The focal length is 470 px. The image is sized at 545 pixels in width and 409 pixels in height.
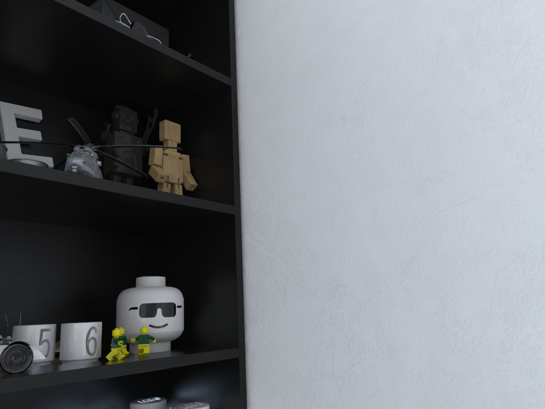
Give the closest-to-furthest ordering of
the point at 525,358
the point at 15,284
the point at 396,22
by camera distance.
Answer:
1. the point at 525,358
2. the point at 396,22
3. the point at 15,284

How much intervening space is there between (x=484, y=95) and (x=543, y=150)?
130 millimetres

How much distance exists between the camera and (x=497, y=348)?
70 centimetres

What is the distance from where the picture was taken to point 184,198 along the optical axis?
0.93 metres

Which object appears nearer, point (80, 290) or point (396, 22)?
point (396, 22)

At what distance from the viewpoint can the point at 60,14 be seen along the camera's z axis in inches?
32.1

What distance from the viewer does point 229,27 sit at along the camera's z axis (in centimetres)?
114

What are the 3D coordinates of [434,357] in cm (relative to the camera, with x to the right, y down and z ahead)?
(26, 24, 75)

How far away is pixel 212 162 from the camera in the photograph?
1.11 m

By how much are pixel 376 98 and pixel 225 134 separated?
0.37 m

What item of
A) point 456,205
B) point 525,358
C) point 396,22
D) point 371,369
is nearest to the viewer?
point 525,358

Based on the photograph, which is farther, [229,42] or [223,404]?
[229,42]

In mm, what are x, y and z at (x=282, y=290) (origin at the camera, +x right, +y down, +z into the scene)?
(21, 167, 960)

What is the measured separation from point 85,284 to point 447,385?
0.80 m

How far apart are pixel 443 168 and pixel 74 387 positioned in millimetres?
888

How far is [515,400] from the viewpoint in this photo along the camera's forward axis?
2.22ft

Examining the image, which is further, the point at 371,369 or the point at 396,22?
the point at 396,22

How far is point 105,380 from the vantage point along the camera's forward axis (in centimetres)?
109

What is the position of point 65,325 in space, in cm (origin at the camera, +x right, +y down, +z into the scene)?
(-35, 20, 80)

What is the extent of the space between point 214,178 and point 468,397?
0.68 m

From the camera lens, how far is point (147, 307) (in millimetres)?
944

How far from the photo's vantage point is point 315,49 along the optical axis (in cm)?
99

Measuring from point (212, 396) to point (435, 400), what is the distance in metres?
0.48
